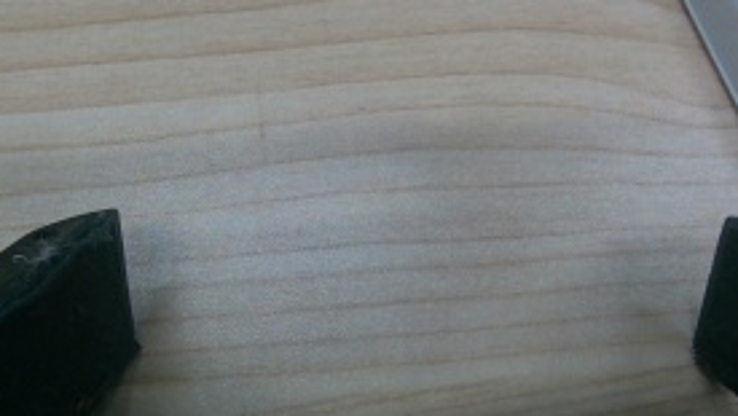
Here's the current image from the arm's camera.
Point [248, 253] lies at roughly 10 cm from the camera.
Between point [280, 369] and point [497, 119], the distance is 6 cm.
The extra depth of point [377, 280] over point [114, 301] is 2 cm.
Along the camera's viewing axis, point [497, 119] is 11 cm out.
